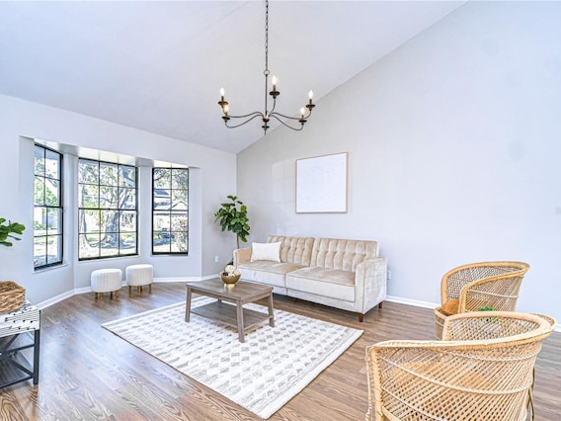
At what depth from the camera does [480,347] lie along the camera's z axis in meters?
1.05

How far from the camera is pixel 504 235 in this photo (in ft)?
12.1

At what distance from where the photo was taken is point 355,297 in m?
3.56

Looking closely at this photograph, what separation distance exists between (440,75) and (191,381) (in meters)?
4.67

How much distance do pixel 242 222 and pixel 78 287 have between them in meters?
2.88

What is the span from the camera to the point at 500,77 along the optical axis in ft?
12.2

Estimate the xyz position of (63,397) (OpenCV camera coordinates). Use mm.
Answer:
(-1509, 1302, 2037)

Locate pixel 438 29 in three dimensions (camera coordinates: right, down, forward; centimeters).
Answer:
(217, -250, 415)

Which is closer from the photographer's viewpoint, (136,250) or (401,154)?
(401,154)

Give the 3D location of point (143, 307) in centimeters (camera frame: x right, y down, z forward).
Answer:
(-187, 133, 402)

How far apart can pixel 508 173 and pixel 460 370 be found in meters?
3.47

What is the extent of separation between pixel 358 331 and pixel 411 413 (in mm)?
2230

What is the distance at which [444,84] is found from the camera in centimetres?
409

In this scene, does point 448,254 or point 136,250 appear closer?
point 448,254

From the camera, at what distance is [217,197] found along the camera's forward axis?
6.07 m

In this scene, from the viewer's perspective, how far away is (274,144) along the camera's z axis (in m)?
5.81

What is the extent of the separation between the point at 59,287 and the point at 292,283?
3431 millimetres

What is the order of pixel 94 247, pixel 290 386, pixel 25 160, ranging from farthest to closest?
pixel 94 247 > pixel 25 160 > pixel 290 386

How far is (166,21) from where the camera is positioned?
3.14m

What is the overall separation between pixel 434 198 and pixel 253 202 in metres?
3.36

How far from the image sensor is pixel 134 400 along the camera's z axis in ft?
6.67

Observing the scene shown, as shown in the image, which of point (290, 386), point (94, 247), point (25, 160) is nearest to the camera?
point (290, 386)

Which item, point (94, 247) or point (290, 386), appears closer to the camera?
point (290, 386)
